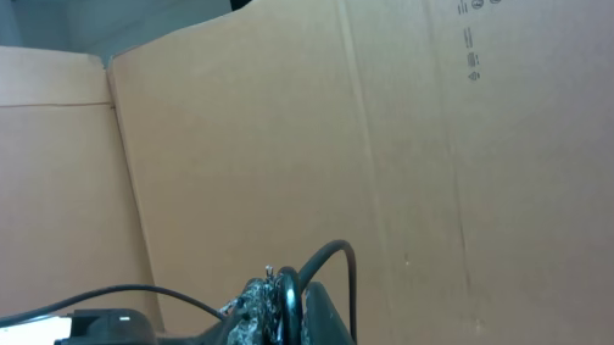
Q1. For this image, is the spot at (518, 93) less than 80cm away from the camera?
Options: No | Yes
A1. Yes

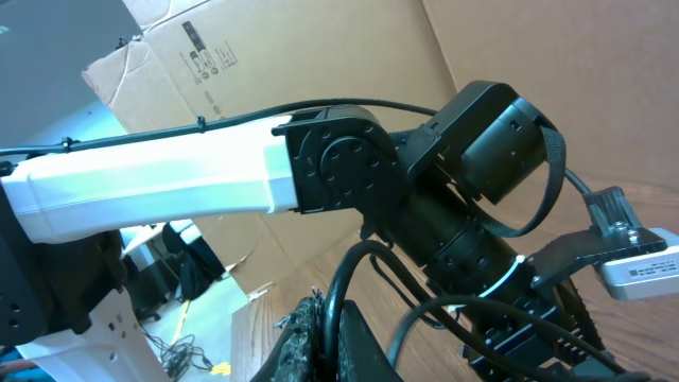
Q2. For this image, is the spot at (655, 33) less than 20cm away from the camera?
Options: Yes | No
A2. No

